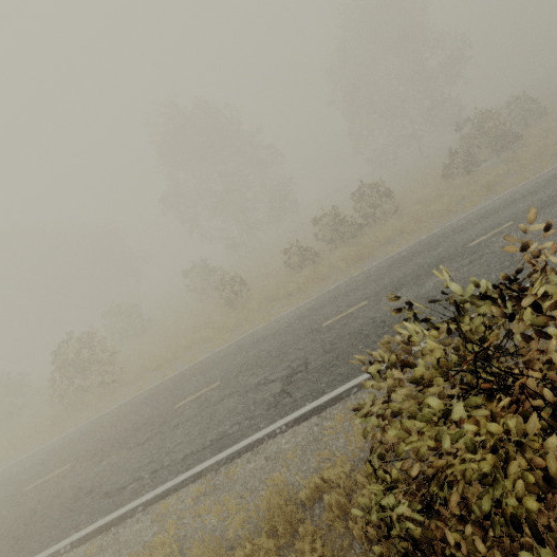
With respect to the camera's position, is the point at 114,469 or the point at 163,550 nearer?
the point at 163,550

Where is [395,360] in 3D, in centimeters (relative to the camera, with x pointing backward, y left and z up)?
(-393, -137, -96)

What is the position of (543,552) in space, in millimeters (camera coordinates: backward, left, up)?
(-2638, -2069, -2128)

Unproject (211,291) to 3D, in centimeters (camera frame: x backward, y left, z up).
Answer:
(-2984, 577, -107)

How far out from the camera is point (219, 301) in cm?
2382

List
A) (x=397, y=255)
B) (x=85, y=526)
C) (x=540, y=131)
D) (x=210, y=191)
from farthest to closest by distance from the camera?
(x=210, y=191)
(x=540, y=131)
(x=397, y=255)
(x=85, y=526)

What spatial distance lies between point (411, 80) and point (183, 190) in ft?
89.7

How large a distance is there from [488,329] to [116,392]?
18.1 meters

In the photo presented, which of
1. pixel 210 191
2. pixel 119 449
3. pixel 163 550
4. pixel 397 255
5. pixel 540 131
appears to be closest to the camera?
pixel 163 550

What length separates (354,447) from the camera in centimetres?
665

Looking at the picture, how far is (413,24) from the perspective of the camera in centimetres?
3248

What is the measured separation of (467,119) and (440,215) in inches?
415

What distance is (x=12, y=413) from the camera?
23.7 m

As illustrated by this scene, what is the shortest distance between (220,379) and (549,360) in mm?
10551

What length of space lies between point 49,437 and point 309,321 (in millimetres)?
14322

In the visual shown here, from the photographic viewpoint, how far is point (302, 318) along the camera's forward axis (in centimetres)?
1345

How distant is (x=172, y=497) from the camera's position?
8226mm

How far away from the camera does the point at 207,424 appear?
9.96 m

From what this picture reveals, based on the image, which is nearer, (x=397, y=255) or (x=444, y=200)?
(x=397, y=255)

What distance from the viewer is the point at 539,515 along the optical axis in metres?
2.56

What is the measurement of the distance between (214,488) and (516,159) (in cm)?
2312

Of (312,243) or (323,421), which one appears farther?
(312,243)
